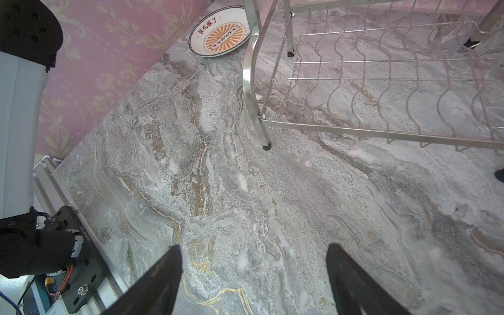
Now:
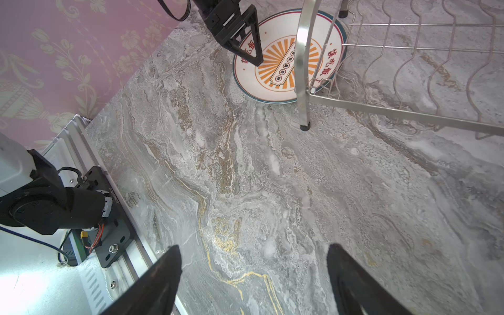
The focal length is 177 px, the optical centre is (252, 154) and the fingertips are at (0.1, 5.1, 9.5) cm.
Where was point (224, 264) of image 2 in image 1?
[200, 286]
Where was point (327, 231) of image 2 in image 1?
[291, 236]
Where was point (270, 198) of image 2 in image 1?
[240, 214]
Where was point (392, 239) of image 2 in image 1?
[344, 235]
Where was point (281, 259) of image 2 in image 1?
[253, 270]
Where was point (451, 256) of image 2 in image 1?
[390, 242]
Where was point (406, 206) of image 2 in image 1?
[352, 204]
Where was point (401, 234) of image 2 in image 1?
[351, 229]
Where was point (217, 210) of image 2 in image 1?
[191, 233]
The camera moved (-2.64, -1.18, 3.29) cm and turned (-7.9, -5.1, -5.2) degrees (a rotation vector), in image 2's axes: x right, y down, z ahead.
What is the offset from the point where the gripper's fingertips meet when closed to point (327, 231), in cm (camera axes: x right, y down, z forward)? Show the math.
Match in image 1: (291, 236)
Lens distortion: small
Without the rotation = (291, 236) rotated by (7.9, 5.1, 5.2) degrees = (299, 213)
Disparity in x = 299 - 327 = -28 px
Pixels from centre = 299 - 252 = 47 px
Depth = (focal length · move right - pixels from centre · move ahead) / disparity = (177 · (-2.64) - 47 · 3.29) / (-28) = (-467.28 - 154.63) / (-28) = -621.91 / (-28) = 22.2 cm
Right of the camera ≈ 9.4 cm
Down from the camera ≈ 9.0 cm
From the fingertips = (right, down, depth) - fingertips = (9.4, 9.0, 22.2) - (0.1, 5.1, 9.5) = (9.3, 3.9, 12.7) cm
Between the fingers? no
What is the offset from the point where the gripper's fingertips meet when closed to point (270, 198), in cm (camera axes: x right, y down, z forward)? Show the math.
Match in image 1: (240, 214)
Lens distortion: small
Without the rotation = (240, 214) rotated by (7.9, 5.1, 5.2) degrees = (252, 187)
Disparity in x = 252 - 270 = -18 px
Pixels from centre = 252 - 252 = 0 px
Depth = (focal length · move right - pixels from centre · move ahead) / disparity = (177 · (-2.64) - 0 · 3.29) / (-18) = (-467.28 - 0) / (-18) = -467.28 / (-18) = 26.0 cm
Right of the camera ≈ 2.7 cm
Down from the camera ≈ 6.0 cm
From the fingertips = (right, down, depth) - fingertips = (2.7, 6.0, 26.0) - (0.1, 5.1, 9.5) = (2.6, 0.9, 16.5) cm
Between the fingers? no
